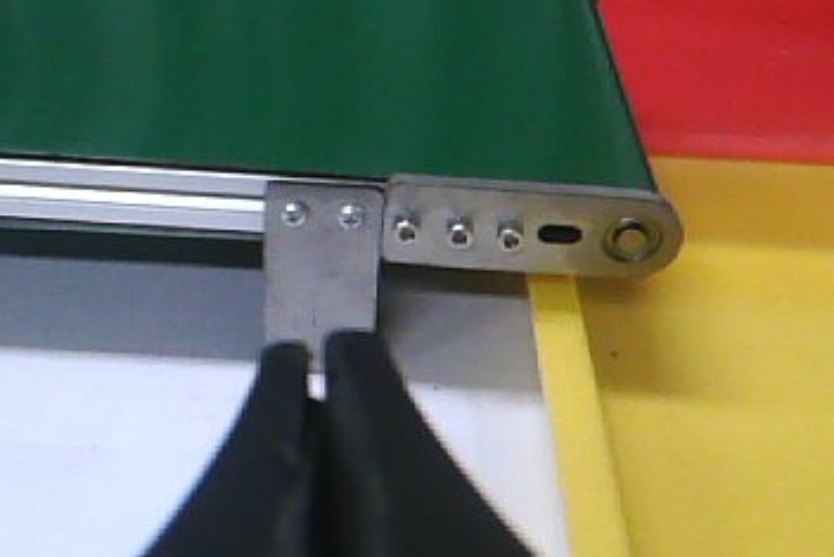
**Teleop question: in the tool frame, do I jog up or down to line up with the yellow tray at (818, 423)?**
Down

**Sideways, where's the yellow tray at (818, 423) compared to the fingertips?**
14.1 cm right

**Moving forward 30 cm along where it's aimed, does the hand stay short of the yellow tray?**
No

